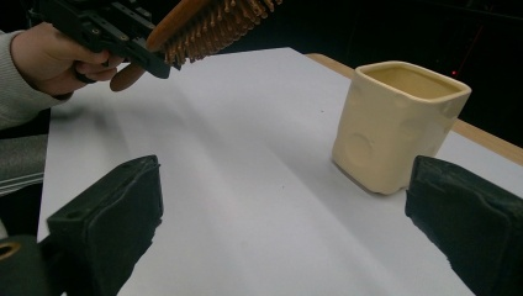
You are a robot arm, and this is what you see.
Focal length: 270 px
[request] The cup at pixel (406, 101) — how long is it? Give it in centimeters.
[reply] Approx. 13.4 cm.
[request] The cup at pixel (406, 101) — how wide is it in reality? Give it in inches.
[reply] Approx. 3.7 in.
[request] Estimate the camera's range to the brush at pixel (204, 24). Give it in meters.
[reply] Approx. 0.189 m.
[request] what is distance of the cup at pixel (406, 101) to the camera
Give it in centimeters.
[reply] Approx. 21.0 cm.
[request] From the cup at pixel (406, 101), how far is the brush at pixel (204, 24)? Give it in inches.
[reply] Approx. 6.5 in.
